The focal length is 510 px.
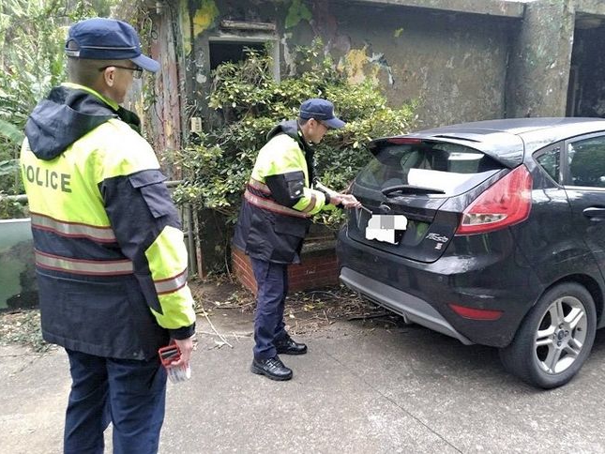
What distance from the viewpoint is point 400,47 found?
6431mm

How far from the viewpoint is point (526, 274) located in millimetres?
2888

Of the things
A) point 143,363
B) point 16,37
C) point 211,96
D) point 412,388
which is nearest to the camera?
point 143,363

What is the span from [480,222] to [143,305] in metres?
1.87

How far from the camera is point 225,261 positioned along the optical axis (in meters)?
5.37

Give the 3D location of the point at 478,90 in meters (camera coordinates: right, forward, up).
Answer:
(2.49, 7.21, 1.93)

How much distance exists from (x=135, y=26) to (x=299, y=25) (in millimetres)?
1815

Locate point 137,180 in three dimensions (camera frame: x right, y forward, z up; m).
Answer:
(-0.56, 1.73, 0.16)

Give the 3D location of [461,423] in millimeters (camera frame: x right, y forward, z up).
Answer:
(880, 2835, -1091)

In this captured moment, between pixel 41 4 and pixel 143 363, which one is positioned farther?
pixel 41 4

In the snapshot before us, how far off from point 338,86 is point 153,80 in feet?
7.03

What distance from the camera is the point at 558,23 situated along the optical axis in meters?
6.67

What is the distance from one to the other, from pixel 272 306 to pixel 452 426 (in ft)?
4.26

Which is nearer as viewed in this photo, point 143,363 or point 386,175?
point 143,363

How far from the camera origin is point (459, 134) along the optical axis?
323 centimetres

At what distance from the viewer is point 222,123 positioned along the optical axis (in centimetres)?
521

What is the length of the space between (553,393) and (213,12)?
4.41m

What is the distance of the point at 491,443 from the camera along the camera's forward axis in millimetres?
2657

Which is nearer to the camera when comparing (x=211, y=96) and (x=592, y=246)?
(x=592, y=246)

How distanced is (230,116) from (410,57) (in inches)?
106

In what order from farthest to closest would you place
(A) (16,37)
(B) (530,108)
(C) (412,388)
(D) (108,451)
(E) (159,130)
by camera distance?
(A) (16,37) > (B) (530,108) > (E) (159,130) > (C) (412,388) > (D) (108,451)

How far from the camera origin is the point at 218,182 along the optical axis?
4.72 m

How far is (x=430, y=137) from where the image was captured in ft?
10.9
